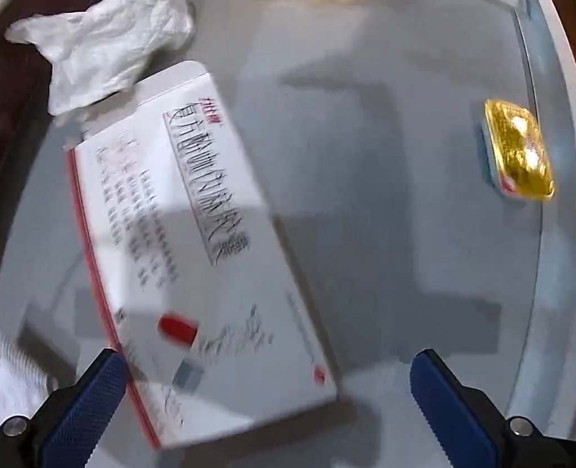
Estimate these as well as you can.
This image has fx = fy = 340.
What's the distance to the white cardboard medicine box at pixel <203, 254> from the camera position?
A. 141.7 centimetres
B. 65.7 centimetres
C. 14.1 centimetres
D. 30.5 centimetres
Answer: C. 14.1 centimetres
Along the viewing direction, how far away is the spot at pixel <7, 319>?
A. 14.1 centimetres
B. 8.3 centimetres
Answer: A. 14.1 centimetres
Give the depth of the spot at pixel <83, 246> relative to the camera.
A. 28.3 centimetres
B. 14.3 centimetres
Answer: B. 14.3 centimetres
